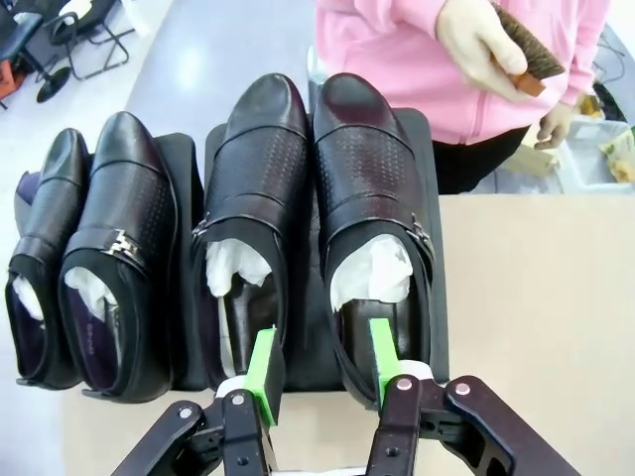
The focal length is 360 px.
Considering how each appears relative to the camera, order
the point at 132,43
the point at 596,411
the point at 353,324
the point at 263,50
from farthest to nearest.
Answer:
the point at 132,43, the point at 263,50, the point at 596,411, the point at 353,324

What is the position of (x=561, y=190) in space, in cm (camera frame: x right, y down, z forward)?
(109.6, -24.3, 138.5)

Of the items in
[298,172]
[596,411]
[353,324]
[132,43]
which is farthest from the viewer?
[132,43]

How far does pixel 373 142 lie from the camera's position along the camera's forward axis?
0.259m

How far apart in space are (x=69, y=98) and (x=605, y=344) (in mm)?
2847

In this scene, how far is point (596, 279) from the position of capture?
356 mm

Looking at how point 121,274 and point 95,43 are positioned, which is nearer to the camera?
point 121,274

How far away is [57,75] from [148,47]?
89.2 centimetres

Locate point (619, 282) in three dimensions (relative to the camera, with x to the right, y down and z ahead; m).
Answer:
(0.385, 0.049, 0.349)

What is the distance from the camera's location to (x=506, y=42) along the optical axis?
0.793 feet

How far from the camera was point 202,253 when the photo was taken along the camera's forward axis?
23.6cm

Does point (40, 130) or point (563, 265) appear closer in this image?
point (563, 265)

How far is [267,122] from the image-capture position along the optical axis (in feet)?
0.929

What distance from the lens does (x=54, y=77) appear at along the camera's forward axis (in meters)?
2.028

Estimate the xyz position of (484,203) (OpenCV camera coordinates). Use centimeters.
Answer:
(19.7, -4.9, 40.4)

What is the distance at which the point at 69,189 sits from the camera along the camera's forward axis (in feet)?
0.965

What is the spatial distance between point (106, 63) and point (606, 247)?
277.4 centimetres

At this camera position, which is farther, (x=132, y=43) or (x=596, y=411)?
(x=132, y=43)

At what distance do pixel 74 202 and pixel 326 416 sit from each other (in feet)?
1.094

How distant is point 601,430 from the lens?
0.957ft

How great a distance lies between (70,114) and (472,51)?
2.466 meters

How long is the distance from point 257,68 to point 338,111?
172.4cm

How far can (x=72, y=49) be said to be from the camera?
215.4 cm
